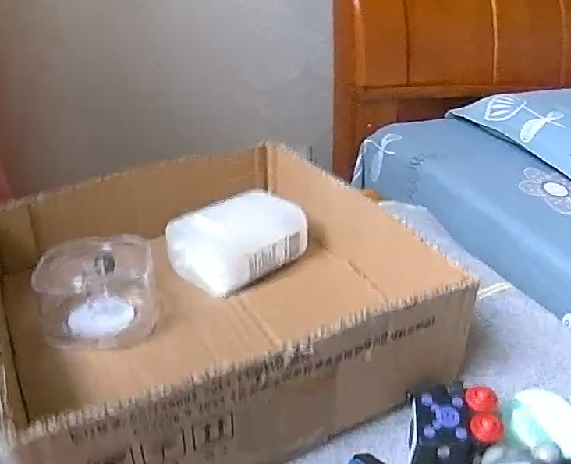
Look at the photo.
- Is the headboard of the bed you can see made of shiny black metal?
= No, the headboard is brown and looks like wood.
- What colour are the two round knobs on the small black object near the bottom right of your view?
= The two round knobs are red.
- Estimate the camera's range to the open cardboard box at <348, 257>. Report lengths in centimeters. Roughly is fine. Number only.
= 43
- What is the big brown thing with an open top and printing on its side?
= A cardboard box
